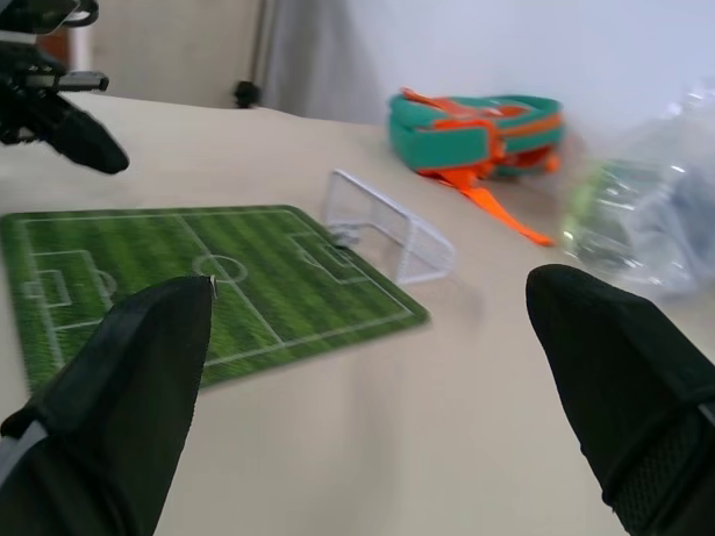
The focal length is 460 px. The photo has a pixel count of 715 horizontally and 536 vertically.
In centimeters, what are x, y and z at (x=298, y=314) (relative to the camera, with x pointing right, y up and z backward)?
(-3.7, -2.9, -28.6)

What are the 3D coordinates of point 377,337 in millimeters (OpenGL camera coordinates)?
(12, -44, -287)

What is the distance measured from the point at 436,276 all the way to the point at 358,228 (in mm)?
94

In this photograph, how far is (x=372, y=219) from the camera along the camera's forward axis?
0.46 metres

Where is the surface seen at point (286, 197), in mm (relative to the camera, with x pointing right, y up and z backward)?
(-71, 71, -460)

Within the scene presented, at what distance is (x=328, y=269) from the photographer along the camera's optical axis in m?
0.35

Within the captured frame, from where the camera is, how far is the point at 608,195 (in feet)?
1.51

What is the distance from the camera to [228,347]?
243mm

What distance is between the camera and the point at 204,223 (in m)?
0.36

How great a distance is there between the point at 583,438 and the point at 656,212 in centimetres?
42.7

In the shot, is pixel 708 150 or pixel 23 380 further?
pixel 708 150

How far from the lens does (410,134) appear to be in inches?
26.44

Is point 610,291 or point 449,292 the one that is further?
point 449,292

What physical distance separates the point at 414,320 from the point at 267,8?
106.3 cm

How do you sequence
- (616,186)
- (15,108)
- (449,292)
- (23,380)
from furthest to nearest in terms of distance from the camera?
(616,186)
(449,292)
(15,108)
(23,380)

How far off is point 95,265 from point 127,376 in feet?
0.82

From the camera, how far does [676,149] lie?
404mm

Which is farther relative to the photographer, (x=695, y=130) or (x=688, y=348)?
(x=695, y=130)

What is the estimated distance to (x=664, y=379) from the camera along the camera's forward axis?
0.202 feet

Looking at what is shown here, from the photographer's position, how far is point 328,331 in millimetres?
279

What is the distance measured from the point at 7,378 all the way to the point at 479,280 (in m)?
0.33

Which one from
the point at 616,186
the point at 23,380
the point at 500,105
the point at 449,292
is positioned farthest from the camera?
the point at 500,105

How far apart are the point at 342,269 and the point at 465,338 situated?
0.351 feet
